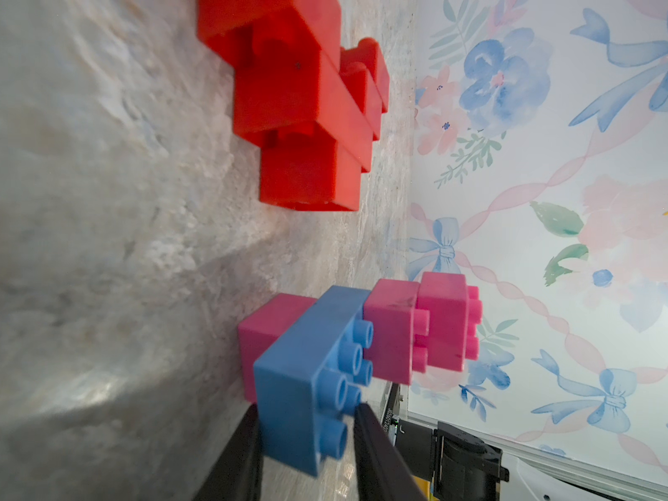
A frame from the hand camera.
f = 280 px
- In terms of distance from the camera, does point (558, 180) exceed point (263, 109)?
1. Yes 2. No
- 1
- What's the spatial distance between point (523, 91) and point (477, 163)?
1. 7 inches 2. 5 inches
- 2
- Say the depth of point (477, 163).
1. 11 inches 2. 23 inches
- 2
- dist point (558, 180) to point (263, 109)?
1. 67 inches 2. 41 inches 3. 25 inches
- 3
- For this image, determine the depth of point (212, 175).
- 3 inches
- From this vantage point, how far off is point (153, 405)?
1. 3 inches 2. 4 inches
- 1
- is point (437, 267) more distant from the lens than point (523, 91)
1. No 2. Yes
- 2
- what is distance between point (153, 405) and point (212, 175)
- 2 inches
